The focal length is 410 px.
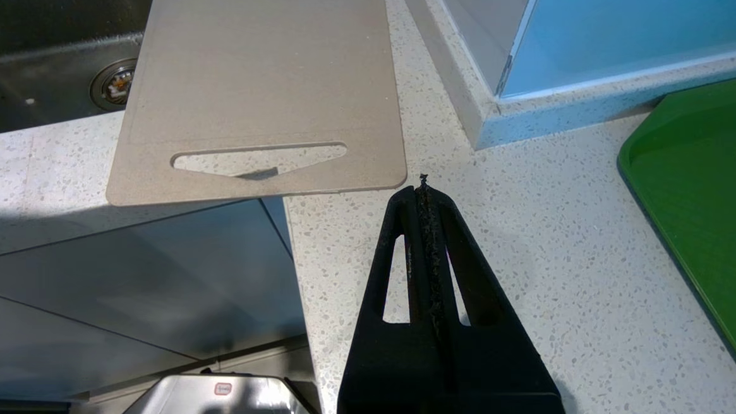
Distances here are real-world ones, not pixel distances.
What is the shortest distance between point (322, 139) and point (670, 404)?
32.9 centimetres

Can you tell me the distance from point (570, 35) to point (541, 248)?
159 millimetres

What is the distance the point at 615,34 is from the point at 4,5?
86.7cm

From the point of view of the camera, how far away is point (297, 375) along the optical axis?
112.0cm

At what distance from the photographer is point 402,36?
0.421 metres

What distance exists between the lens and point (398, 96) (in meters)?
0.387

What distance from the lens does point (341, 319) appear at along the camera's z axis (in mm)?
285

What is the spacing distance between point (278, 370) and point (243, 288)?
587mm

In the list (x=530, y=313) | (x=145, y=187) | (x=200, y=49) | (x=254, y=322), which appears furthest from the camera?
(x=254, y=322)

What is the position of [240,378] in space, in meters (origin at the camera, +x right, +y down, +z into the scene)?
(-0.275, 0.368, 0.865)

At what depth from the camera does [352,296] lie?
295 mm

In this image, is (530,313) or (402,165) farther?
(402,165)

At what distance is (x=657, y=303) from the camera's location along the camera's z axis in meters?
0.294

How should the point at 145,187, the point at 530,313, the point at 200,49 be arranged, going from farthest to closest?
the point at 200,49, the point at 145,187, the point at 530,313

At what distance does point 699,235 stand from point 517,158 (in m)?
0.159

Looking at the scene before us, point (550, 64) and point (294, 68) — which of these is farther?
point (294, 68)

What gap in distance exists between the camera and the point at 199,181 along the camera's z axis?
349 mm

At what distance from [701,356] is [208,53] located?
1.631 feet

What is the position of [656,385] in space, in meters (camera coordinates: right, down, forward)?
(0.198, 0.123, 0.267)

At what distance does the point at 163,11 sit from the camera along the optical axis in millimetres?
441

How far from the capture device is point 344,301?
0.292 m

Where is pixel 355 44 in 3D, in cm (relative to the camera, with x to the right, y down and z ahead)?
(-1.3, -16.6, 41.6)

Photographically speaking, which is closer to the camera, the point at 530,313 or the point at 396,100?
the point at 530,313
